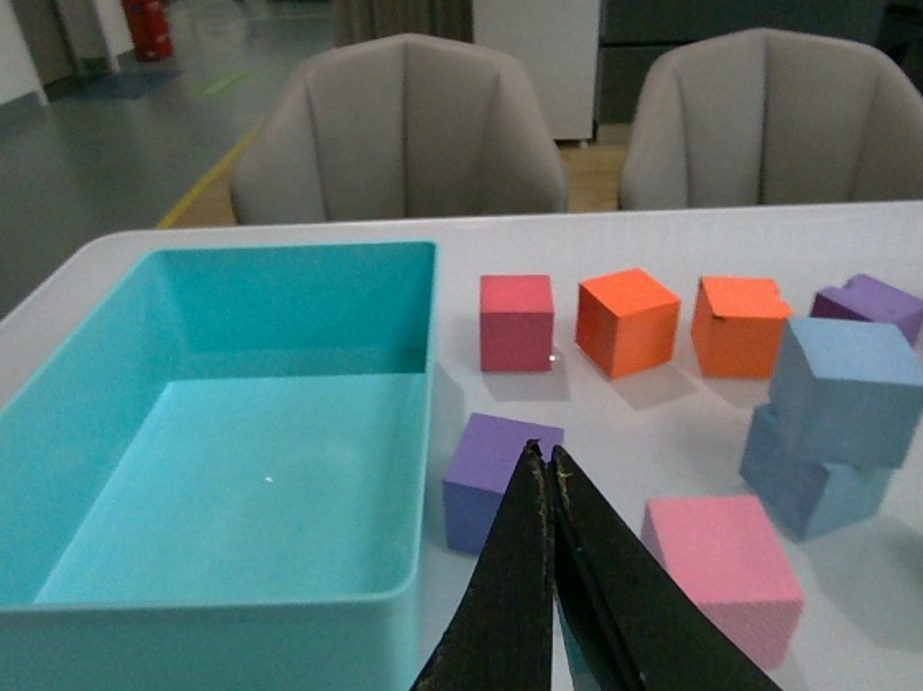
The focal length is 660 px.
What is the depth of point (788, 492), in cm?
39.3
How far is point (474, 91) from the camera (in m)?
0.94
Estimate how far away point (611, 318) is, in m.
0.51
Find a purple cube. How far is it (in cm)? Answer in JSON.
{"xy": [494, 477], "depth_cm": 36.1}
